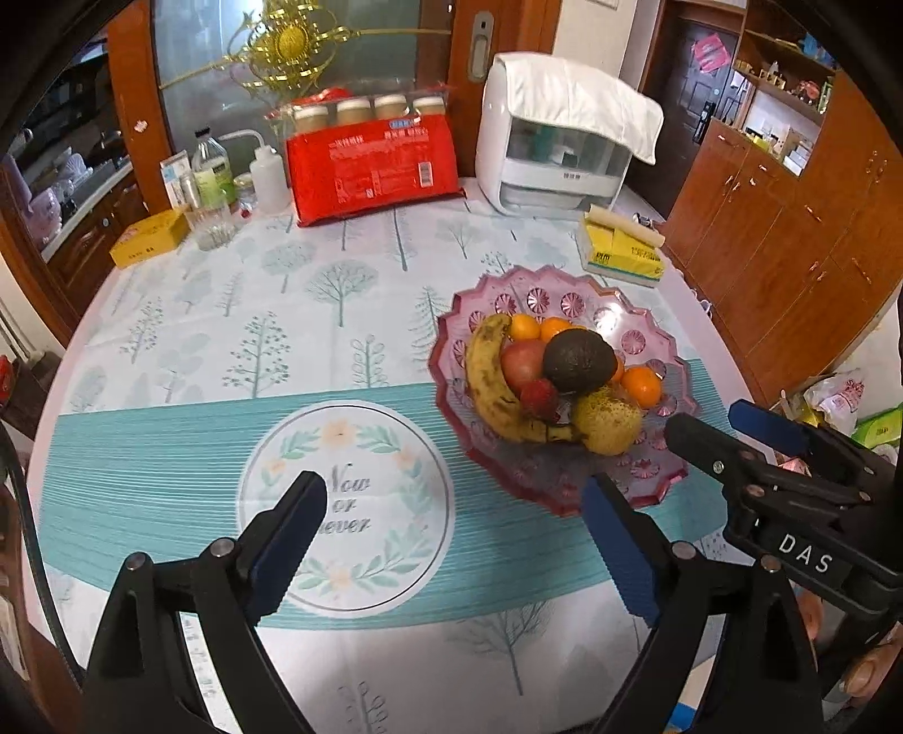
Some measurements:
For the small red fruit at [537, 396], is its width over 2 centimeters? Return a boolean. true
